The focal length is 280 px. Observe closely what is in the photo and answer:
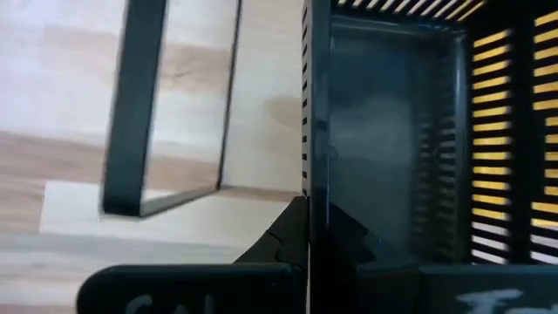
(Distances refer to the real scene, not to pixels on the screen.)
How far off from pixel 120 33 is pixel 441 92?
10.27 inches

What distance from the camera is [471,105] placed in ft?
0.583

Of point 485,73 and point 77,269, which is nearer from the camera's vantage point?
point 485,73

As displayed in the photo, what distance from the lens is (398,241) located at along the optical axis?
171mm

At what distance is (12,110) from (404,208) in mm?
316

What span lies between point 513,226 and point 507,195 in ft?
0.057

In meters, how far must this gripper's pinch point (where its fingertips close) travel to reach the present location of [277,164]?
0.110

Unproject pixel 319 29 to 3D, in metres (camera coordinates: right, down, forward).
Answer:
(0.011, -0.037, 0.080)

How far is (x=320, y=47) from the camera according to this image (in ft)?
0.262

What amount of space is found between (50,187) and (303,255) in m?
0.266

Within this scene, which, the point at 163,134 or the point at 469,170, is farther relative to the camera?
the point at 163,134

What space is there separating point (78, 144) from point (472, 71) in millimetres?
306

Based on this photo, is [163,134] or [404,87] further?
[163,134]

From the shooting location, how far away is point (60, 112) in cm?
23.9

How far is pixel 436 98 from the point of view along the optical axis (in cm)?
17.4

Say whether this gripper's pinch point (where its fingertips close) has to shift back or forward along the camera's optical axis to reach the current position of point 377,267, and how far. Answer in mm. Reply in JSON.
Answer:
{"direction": "back", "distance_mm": 53}

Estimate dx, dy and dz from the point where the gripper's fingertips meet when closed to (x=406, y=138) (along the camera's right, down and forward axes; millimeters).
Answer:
(66, -32, 62)

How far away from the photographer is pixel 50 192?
23.6 centimetres

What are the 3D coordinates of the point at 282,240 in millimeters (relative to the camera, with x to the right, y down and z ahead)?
(0, 20, 70)

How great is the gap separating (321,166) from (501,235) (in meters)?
0.150

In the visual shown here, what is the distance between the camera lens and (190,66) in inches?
9.94

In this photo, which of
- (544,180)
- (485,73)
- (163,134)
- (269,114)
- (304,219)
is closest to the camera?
(304,219)

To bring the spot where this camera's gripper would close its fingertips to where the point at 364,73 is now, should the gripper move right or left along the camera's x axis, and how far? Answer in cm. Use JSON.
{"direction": "right", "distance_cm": 3.9}

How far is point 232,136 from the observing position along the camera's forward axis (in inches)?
8.44

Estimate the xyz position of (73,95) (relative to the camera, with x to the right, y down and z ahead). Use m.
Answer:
(-0.179, -0.055, 0.240)

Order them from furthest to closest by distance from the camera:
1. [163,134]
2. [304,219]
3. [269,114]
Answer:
[163,134]
[269,114]
[304,219]

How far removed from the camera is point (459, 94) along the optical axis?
6.96 inches
